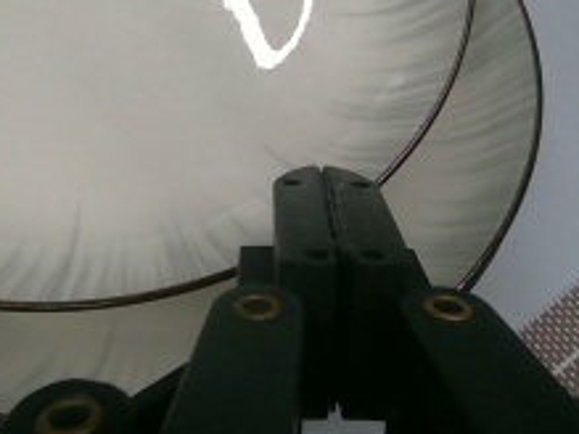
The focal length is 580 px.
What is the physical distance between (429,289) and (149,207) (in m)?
0.09

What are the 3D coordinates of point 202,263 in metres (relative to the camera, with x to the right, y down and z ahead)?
(-0.021, 0.011, 0.138)

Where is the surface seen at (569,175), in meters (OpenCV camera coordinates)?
(0.081, -0.012, 0.169)

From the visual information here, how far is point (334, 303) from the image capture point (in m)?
0.08

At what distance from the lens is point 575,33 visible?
193 mm

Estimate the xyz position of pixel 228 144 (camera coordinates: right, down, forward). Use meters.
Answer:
(-0.017, -0.020, 0.160)

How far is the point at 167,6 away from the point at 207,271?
89 millimetres

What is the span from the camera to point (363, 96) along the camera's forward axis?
163 millimetres

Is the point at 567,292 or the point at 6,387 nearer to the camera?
the point at 6,387

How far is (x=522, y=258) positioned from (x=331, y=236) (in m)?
0.09

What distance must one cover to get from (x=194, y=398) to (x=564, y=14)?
19.4 cm

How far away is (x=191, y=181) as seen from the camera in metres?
0.15

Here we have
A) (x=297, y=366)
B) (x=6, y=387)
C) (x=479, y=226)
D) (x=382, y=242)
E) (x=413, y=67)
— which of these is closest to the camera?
(x=297, y=366)

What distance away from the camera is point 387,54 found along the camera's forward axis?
164 mm

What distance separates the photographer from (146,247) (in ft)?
0.46

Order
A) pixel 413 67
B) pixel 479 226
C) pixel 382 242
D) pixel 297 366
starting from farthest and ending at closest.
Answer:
1. pixel 413 67
2. pixel 479 226
3. pixel 382 242
4. pixel 297 366

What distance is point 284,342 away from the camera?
0.217 ft

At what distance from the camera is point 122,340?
0.12 meters

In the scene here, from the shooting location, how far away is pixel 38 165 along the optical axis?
0.15 meters

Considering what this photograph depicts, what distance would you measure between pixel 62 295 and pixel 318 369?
0.07 m

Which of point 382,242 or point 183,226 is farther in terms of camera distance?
point 183,226

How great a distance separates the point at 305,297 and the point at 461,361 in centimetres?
2.4

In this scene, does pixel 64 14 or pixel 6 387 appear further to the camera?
pixel 64 14
